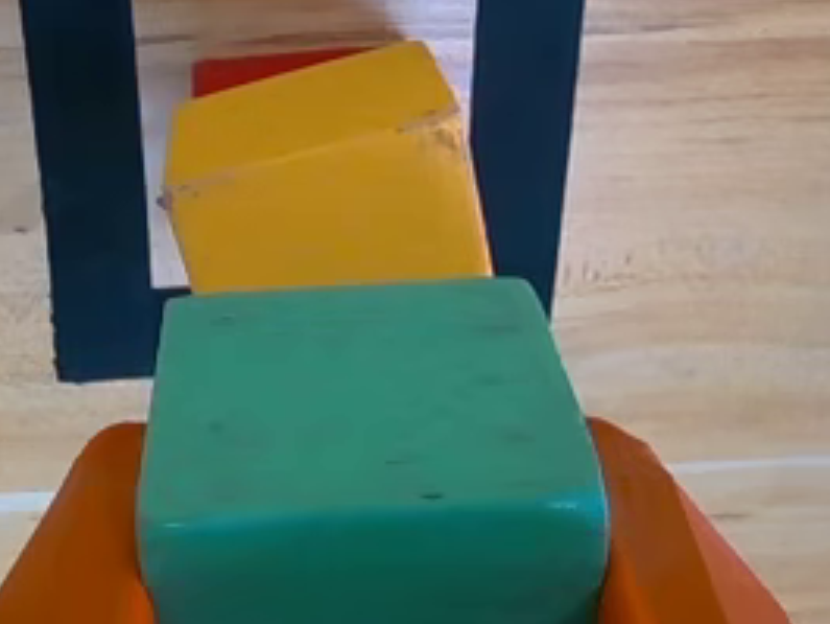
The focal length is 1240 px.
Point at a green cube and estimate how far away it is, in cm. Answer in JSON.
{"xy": [371, 487], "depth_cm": 10.5}
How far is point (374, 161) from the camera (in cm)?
15.4
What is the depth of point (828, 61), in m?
0.232
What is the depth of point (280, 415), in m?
0.113
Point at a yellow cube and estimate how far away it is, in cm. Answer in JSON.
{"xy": [324, 174], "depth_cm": 15.4}
